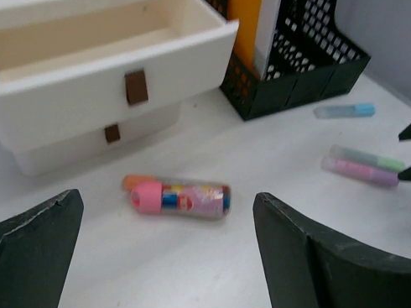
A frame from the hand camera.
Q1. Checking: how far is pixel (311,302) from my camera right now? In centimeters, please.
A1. Around 8.6 cm

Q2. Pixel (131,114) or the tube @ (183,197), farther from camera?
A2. The tube @ (183,197)

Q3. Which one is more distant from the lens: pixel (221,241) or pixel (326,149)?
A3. Pixel (326,149)

